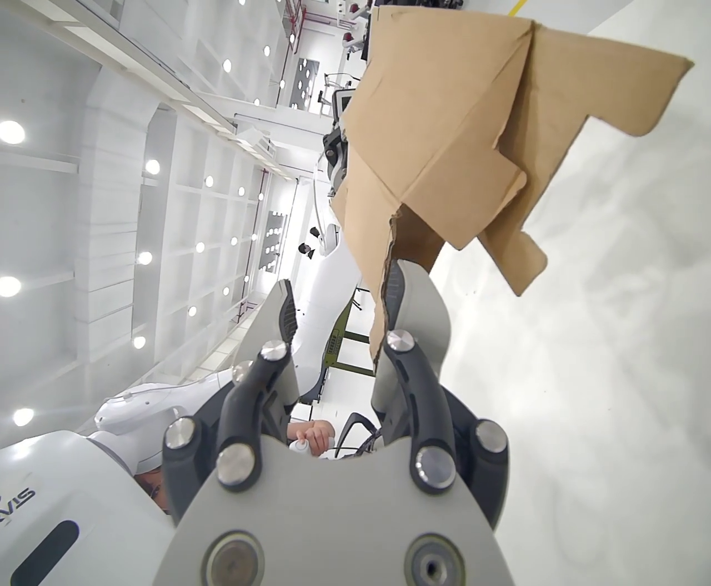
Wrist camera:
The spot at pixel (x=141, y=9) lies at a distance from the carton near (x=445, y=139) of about 527 cm.
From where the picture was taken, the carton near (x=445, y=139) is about 12 cm away.
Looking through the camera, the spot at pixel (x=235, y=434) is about 6 cm away.
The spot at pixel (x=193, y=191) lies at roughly 483 cm from the camera.
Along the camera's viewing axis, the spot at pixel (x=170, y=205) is 443 cm out.
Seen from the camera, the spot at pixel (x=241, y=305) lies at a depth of 687 cm.
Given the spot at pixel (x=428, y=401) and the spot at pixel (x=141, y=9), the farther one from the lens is the spot at pixel (x=141, y=9).
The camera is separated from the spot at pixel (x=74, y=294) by 332 cm.
